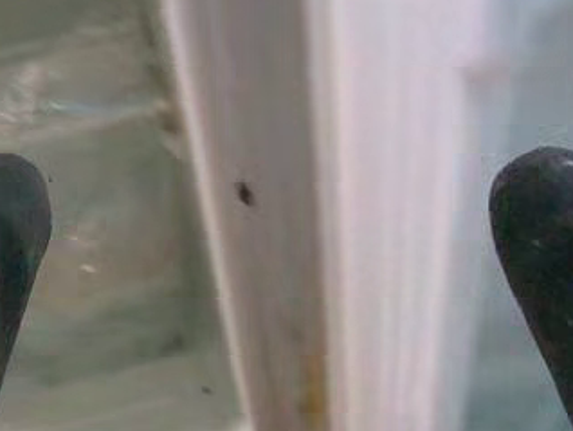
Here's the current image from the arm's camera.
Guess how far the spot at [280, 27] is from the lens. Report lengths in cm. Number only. 22.9
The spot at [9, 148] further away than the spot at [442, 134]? yes
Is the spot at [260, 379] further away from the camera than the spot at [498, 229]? yes
